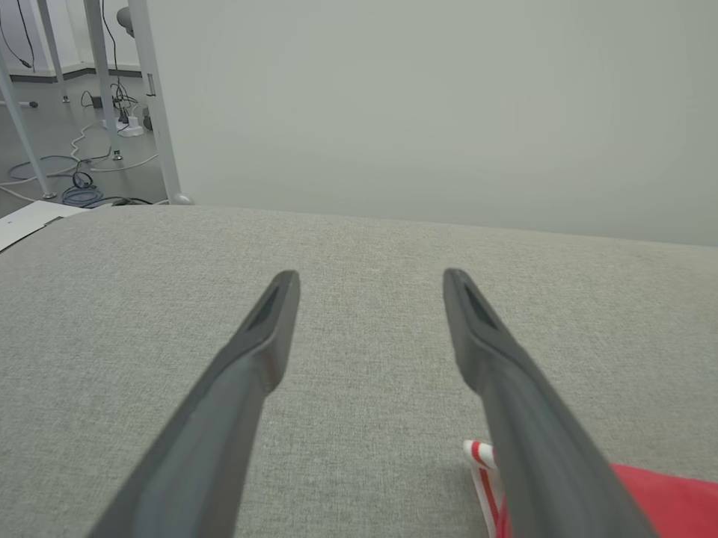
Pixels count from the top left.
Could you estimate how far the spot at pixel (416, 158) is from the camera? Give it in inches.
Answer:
Around 24.3 inches.
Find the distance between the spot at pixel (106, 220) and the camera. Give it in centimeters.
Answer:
Around 39.9 centimeters.
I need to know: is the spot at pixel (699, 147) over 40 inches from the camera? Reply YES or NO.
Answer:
NO.
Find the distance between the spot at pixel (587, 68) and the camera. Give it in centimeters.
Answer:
Around 52.0 centimeters.
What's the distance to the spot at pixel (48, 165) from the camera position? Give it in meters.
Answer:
Around 1.301 meters.
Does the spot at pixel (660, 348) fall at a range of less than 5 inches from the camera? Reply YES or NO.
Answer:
NO.
